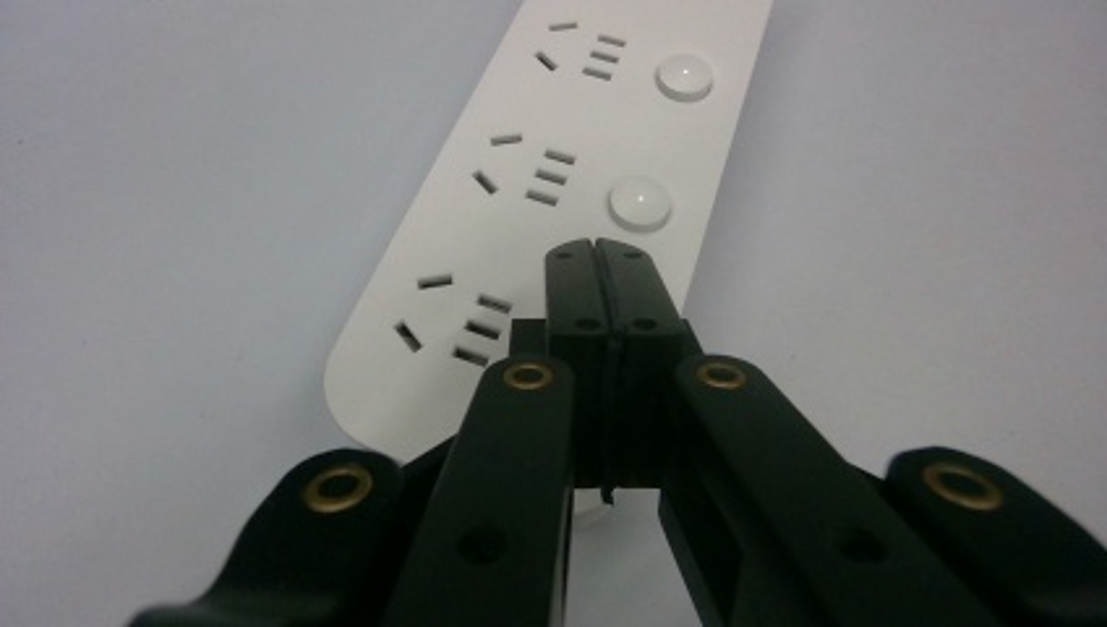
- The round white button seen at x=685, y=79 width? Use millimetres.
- That'd be about 15 millimetres.
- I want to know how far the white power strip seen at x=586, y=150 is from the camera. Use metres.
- It's roughly 0.146 metres from the lens.
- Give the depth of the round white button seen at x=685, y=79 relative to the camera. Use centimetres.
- The round white button seen at x=685, y=79 sits about 15.3 centimetres away.
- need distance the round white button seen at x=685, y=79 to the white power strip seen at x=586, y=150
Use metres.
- Somewhere around 0.035 metres.
